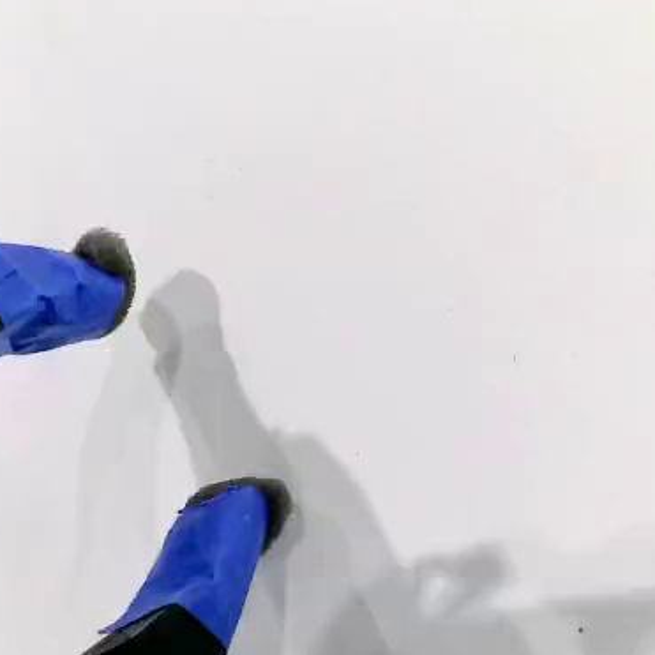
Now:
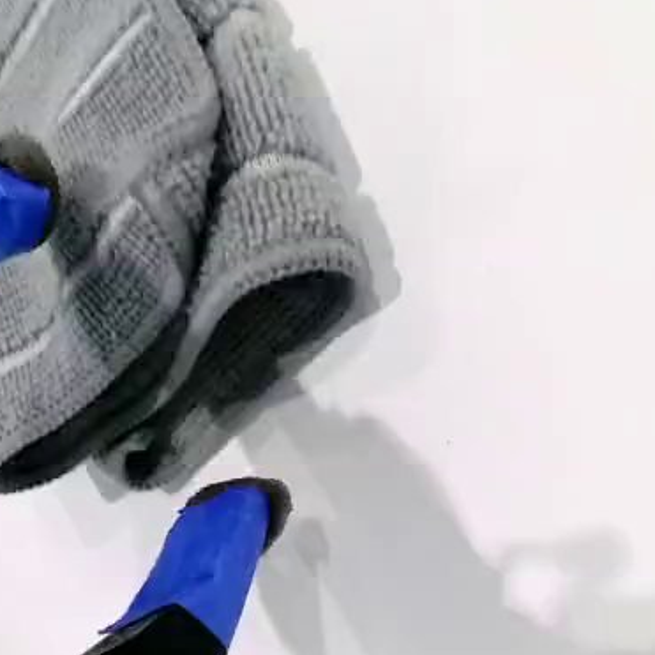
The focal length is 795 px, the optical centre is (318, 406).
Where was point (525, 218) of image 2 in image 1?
out of view
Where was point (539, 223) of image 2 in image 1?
out of view
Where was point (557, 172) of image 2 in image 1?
out of view
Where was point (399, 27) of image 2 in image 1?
out of view
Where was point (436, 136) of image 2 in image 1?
out of view
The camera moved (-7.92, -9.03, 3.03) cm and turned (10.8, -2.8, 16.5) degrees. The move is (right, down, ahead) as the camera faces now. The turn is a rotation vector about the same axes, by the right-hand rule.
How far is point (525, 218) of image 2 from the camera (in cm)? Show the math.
Match in image 1: out of view, so can't triangulate
Depth: about 12.3 cm
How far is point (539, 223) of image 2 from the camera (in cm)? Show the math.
Match in image 1: out of view, so can't triangulate
Depth: about 12.2 cm
